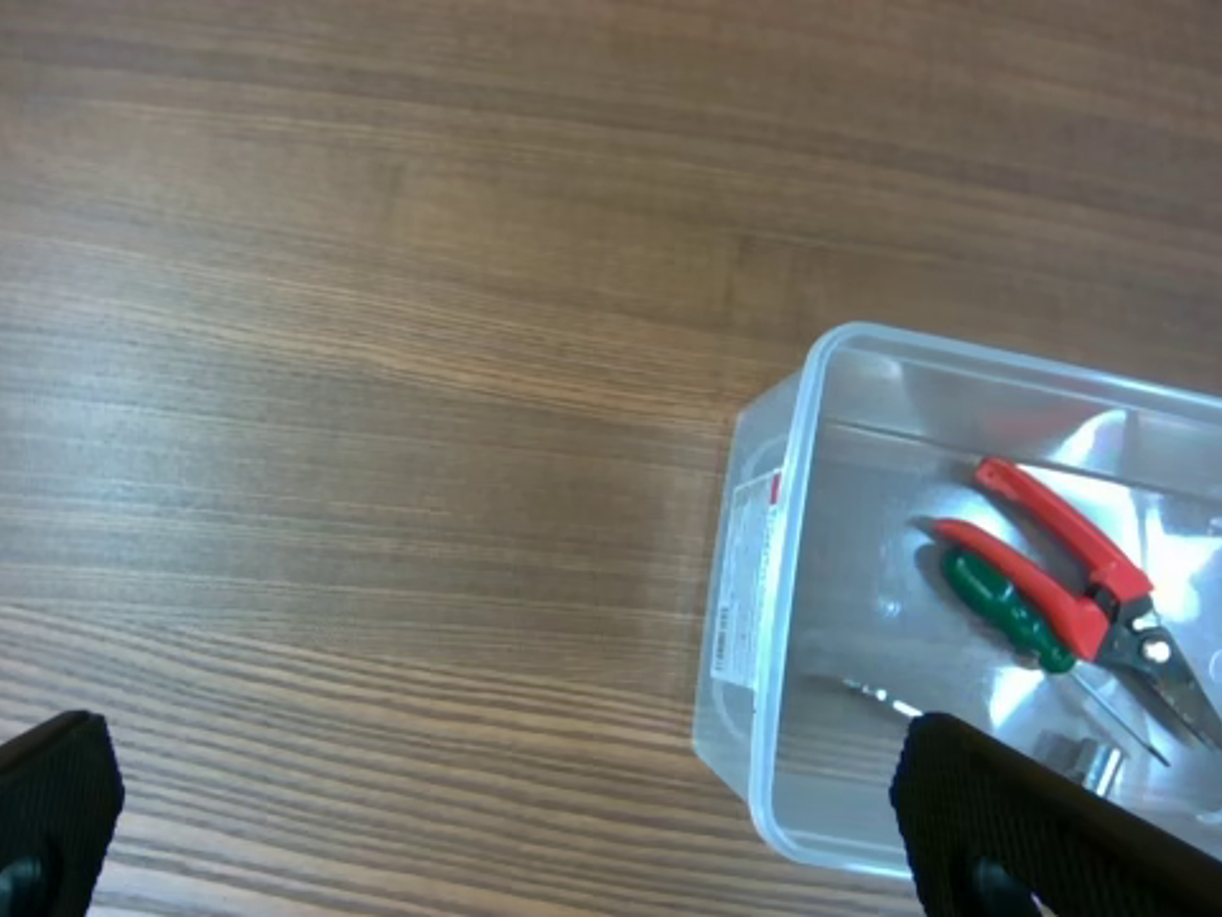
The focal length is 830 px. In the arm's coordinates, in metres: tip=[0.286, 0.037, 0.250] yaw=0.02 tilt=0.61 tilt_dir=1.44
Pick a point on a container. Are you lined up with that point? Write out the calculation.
Container: at (1192, 469)
Going straight down, the gripper lands at: (448, 629)
Gap right in the picture ≈ 0.351 m
Gap up in the picture ≈ 0.075 m
Picture right, in the arm's axes = (cos(yaw), sin(yaw)) = (cos(0.02), sin(0.02)) = (1.000, 0.020)
Picture up, in the arm's axes = (-sin(yaw), cos(yaw)) = (-0.020, 1.000)
Move = gap right × picture right + gap up × picture up = 0.351 × (1.000, 0.020) + 0.075 × (-0.020, 1.000) = (0.349, 0.082) m
New position = tip + move = (0.286, 0.037) + (0.349, 0.082) = (0.635, 0.119) m
Distance to move = √(0.349² + 0.082²) = 0.359 m
Lined up (within 0.02 m)? 0.359 ≥ 0.02, so no
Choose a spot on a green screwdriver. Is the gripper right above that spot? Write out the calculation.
Green screwdriver: at (983, 587)
Going straight down, the gripper lands at: (448, 629)
Gap right in the picture ≈ 0.240 m
Gap up in the picture ≈ 0.019 m
Picture right, in the arm's axes = (cos(yaw), sin(yaw)) = (cos(0.02), sin(0.02)) = (1.000, 0.020)
Picture up, in the arm's axes = (-sin(yaw), cos(yaw)) = (-0.020, 1.000)
Move = gap right × picture right + gap up × picture up = 0.240 × (1.000, 0.020) + 0.019 × (-0.020, 1.000) = (0.240, 0.024) m
New position = tip + move = (0.286, 0.037) + (0.240, 0.024) = (0.526, 0.061) m
Distance to move = √(0.240² + 0.024²) = 0.241 m
Lined up (within 0.02 m)? 0.241 ≥ 0.02, so no
